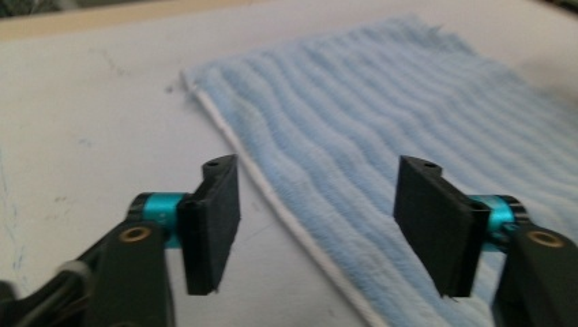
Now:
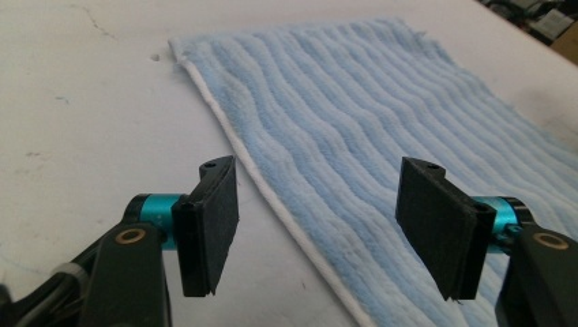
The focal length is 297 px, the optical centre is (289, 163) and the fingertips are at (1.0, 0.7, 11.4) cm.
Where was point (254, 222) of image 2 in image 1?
[274, 248]
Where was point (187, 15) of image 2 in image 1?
[196, 43]
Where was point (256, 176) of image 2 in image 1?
[274, 200]
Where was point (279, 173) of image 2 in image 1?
[297, 194]
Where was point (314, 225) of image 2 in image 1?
[336, 247]
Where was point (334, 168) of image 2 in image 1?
[354, 183]
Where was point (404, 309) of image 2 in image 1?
out of view
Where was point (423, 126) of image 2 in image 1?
[448, 126]
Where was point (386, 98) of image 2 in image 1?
[405, 101]
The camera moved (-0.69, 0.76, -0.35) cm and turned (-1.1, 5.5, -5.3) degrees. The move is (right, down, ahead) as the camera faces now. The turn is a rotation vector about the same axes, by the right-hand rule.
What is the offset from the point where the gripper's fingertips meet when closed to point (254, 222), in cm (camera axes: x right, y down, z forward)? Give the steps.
Same point in image 1: (274, 248)
Lens distortion: small
With the camera's turn undone = (274, 248) rotated by (1.1, -5.5, 5.3) degrees = (238, 240)
Disparity in y = 240 - 222 = 18 px
Pixels from centre = 240 - 163 = 77 px
Depth = (focal length × move down - pixels from centre × move ahead) / disparity = (297 × 0.76 - 77 × (-0.35)) / 18 = (225.72 - (-26.95)) / 18 = 252.67 / 18 = 14.0 cm
Right of the camera = (x - centre x) × depth / focal length = (254 - 289) × 14.0 / 297 = -1.6 cm
Down from the camera = (y - centre y) × depth / focal length = (222 - 163) × 14.0 / 297 = 2.8 cm
From the fingertips = (right, down, depth) - fingertips = (-1.6, 2.8, 14.0) - (1.0, 0.7, 11.4) = (-2.6, 2.1, 2.6) cm
Would closing now pinch that exact spot? no
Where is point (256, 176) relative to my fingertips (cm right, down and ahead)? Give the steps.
Same point in image 1: (274, 200)
Lens distortion: small
With the camera's turn undone = (274, 200) rotated by (1.1, -5.5, 5.3) degrees = (242, 192)
Disparity in y = 192 - 176 = 16 px
Pixels from centre = 192 - 163 = 29 px
Depth = (focal length × move down - pixels from centre × move ahead) / disparity = (297 × 0.76 - 29 × (-0.35)) / 16 = (225.72 - (-10.15)) / 16 = 235.87 / 16 = 14.7 cm
Right of the camera = (x - centre x) × depth / focal length = (256 - 289) × 14.7 / 297 = -1.6 cm
Down from the camera = (y - centre y) × depth / focal length = (176 - 163) × 14.7 / 297 = 0.6 cm
From the fingertips = (right, down, depth) - fingertips = (-1.6, 0.6, 14.7) - (1.0, 0.7, 11.4) = (-2.6, -0.1, 3.3) cm
Would closing now pinch that exact spot? no
